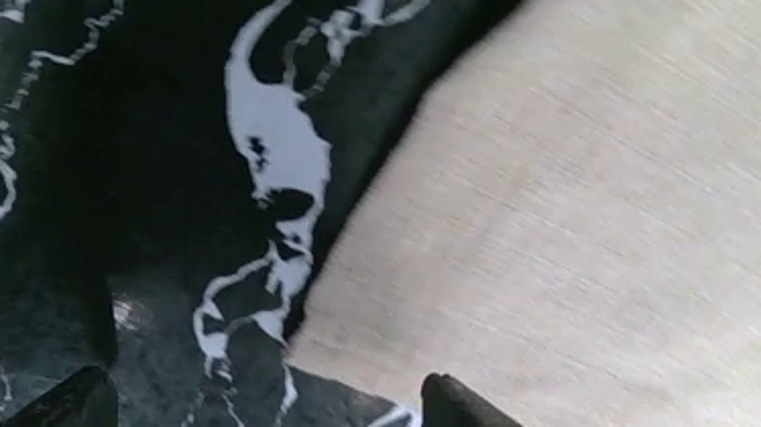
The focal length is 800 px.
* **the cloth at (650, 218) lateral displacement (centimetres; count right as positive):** +7.5
